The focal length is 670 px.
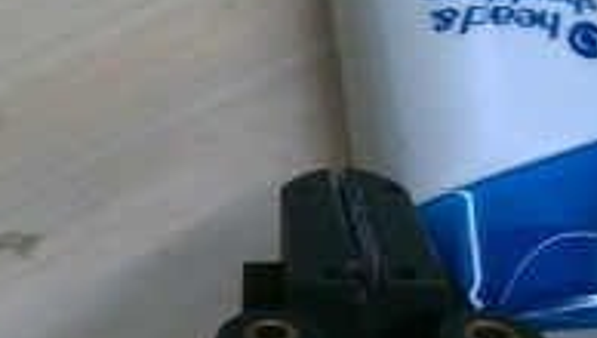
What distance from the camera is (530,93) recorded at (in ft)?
0.389

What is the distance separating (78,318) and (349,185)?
0.178 ft

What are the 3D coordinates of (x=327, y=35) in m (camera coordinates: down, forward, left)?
(-0.030, 0.148, -0.006)

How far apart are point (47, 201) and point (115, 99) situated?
2.5 cm

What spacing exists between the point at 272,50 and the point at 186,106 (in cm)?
2.3

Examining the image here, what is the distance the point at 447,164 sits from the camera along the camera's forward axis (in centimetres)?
11.2

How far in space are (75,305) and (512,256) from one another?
0.073 metres

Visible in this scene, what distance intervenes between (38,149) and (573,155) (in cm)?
9.8

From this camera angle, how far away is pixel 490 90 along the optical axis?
119 mm

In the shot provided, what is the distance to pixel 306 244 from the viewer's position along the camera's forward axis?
0.084 m

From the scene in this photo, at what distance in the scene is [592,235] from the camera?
0.114 metres

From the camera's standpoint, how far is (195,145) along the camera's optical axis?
5.20 inches

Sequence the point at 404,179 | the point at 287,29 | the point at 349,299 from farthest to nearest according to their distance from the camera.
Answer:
1. the point at 287,29
2. the point at 404,179
3. the point at 349,299

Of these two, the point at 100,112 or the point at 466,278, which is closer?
the point at 466,278

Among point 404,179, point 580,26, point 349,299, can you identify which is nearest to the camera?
point 349,299

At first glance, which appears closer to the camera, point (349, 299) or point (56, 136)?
point (349, 299)

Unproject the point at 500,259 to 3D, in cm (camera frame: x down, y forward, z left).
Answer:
(1.3, 9.8, -2.9)

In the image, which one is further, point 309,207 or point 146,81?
point 146,81

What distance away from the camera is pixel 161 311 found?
11.7 centimetres

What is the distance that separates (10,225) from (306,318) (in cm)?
7.0

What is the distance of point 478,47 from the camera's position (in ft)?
0.398

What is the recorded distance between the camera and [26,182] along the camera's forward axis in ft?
0.405

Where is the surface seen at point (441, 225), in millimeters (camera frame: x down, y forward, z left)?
(8, 97, -21)
